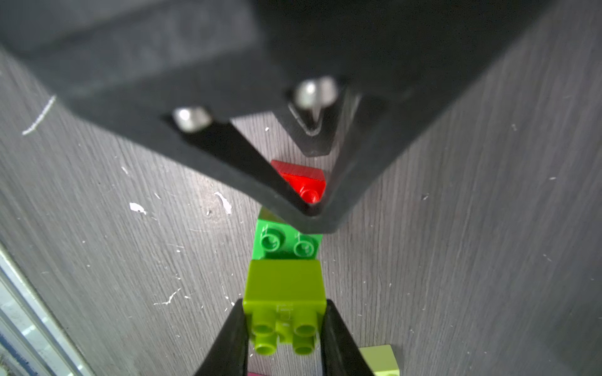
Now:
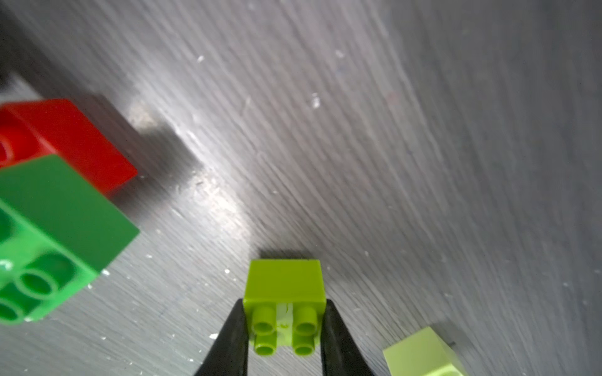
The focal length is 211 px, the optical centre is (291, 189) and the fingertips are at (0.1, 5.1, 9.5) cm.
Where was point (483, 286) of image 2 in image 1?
[431, 334]
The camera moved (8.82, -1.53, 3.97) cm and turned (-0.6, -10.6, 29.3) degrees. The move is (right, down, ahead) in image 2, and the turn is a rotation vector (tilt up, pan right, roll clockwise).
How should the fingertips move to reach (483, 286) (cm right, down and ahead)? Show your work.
Match in image 1: (431, 334)
Lens distortion: small
With the camera's turn undone = (431, 334) rotated by (0.6, 10.6, -29.3) degrees = (561, 245)
Disparity in x = 561 - 483 = 78 px
Pixels from centre = 561 - 291 = 270 px
Depth = (focal length · move right - pixels from centre · move ahead) / disparity = (211 · 8.82 - 270 · 3.97) / 78 = (1861.02 - 1071.9) / 78 = 789.12 / 78 = 10.1 cm
Right of the camera ≈ 9.2 cm
Down from the camera ≈ 4.3 cm
Offset = (right, down, depth) - fingertips = (9.2, 4.3, 10.1) - (0.1, 5.1, 9.5) = (9.1, -0.8, 0.6) cm
Would the fingertips close on that exact spot? no
